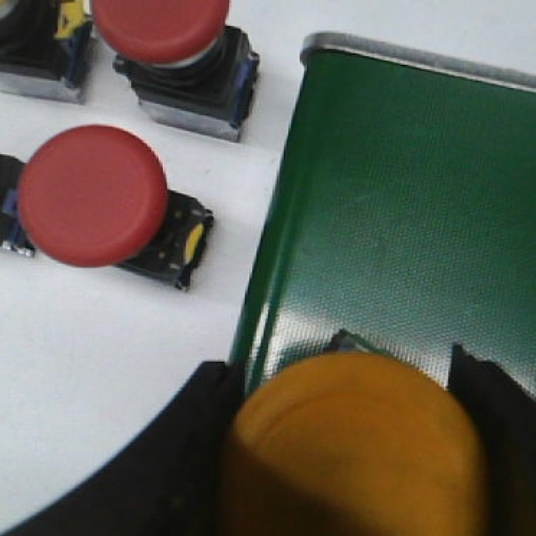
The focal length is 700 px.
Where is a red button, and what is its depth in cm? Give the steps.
Location: (94, 185)
Edge pixels: (19, 195), (166, 195)
Size in pixels = 166 − 19 = 147 px
True size ≈ 3.7 cm
Distance = focal length × true size / size in pixels = 700 × 3.7 / 147 = 17.6 cm
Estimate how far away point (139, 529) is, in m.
0.070
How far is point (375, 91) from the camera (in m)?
0.194
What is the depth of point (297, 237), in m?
0.188
